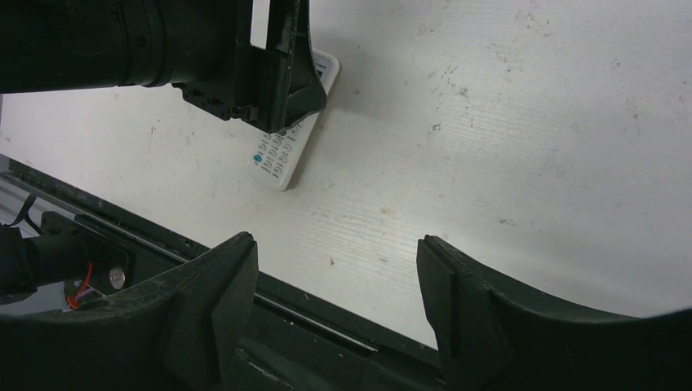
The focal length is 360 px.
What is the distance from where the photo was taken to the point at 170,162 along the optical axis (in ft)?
1.37

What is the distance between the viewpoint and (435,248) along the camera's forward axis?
0.12m

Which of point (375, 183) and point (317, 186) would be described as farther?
point (317, 186)

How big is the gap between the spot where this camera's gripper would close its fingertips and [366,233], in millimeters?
167

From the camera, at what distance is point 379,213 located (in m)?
0.31

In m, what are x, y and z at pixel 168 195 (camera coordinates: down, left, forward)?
(0.001, 0.208, 0.420)

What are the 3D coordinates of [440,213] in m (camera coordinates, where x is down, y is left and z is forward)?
(0.015, -0.078, 0.287)

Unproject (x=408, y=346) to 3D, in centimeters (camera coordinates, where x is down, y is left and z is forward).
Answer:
(13.0, -5.6, 30.2)

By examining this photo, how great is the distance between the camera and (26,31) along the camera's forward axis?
134 millimetres

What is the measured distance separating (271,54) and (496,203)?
0.632 feet

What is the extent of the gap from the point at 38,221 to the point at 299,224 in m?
0.47

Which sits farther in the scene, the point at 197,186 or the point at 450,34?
the point at 197,186

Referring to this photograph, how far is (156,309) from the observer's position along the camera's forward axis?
7.0cm

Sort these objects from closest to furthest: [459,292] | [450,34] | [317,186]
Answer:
[459,292] → [450,34] → [317,186]

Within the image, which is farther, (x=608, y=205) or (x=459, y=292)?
(x=608, y=205)

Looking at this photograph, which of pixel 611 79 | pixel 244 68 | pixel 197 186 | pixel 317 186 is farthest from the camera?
pixel 197 186

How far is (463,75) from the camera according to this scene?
0.907 ft

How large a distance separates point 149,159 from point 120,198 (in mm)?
76

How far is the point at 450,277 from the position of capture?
0.343 ft

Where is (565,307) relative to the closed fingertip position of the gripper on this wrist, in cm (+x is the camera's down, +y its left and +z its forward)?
(0.5, -4.9, -7.7)

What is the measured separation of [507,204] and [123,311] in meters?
0.26

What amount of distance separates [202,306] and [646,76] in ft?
0.96

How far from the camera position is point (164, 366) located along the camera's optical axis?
2.84 inches

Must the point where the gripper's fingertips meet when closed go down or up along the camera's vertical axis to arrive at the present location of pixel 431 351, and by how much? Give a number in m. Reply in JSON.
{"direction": "down", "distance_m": 0.112}

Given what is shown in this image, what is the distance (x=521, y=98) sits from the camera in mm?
260

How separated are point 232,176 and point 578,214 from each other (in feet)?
1.03

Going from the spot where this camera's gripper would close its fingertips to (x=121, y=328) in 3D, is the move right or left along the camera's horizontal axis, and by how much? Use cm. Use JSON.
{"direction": "left", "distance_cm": 3.4}
